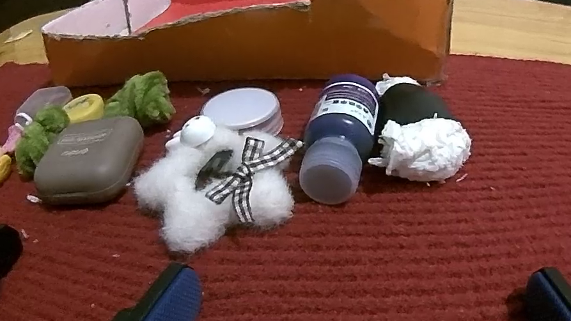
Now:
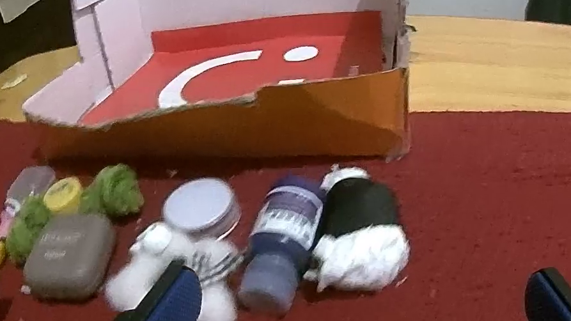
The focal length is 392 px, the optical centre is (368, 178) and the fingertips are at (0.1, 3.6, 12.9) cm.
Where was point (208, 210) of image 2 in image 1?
[253, 110]
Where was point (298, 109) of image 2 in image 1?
[347, 22]
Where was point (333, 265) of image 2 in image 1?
[402, 145]
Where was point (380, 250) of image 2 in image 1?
[446, 136]
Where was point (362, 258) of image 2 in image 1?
[431, 143]
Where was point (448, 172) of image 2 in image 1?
[484, 98]
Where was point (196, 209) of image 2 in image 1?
[239, 110]
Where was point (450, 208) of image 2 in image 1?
[492, 124]
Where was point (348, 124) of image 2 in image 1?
[392, 42]
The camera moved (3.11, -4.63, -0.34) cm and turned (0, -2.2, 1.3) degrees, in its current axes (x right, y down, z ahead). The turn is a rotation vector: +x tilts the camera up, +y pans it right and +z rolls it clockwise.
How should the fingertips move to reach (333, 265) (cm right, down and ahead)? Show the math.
Match in image 1: (402, 145)
Lens distortion: small
With the camera's turn undone = (402, 145) rotated by (0, 2.2, -1.3) degrees = (416, 144)
Parallax in y = 144 - 265 = -121 px
Pixels from centre = 144 - 178 = -34 px
Depth = (focal length × move down - pixels from centre × move ahead) / parallax = (392 × (-4.63) - (-34) × (-0.34)) / (-121) = (-1814.96 - 11.56) / (-121) = -1826.52 / (-121) = 15.1 cm
Right of the camera = (x - centre x) × depth / focal length = (333 - 368) × 15.1 / 392 = -1.3 cm
Down from the camera = (y - centre y) × depth / focal length = (265 - 178) × 15.1 / 392 = 3.4 cm
Offset = (right, down, depth) - fingertips = (-1.3, 3.4, 15.1) - (0.1, 3.6, 12.9) = (-1.4, -0.2, 2.2) cm
Would the fingertips close on that exact spot? no
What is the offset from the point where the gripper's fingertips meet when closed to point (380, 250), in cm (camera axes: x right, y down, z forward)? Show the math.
Match in image 1: (446, 136)
Lens distortion: small
With the camera's turn undone = (446, 136) rotated by (0, 2.2, -1.3) degrees = (461, 134)
Parallax in y = 134 - 250 = -116 px
Pixels from centre = 134 - 178 = -44 px
Depth = (focal length × move down - pixels from centre × move ahead) / parallax = (392 × (-4.63) - (-44) × (-0.34)) / (-116) = (-1814.96 - 14.96) / (-116) = -1829.92 / (-116) = 15.8 cm
Right of the camera = (x - centre x) × depth / focal length = (380 - 368) × 15.8 / 392 = 0.5 cm
Down from the camera = (y - centre y) × depth / focal length = (250 - 178) × 15.8 / 392 = 2.9 cm
Offset = (right, down, depth) - fingertips = (0.5, 2.9, 15.8) - (0.1, 3.6, 12.9) = (0.4, -0.7, 2.9) cm
Would the fingertips close on that exact spot? no
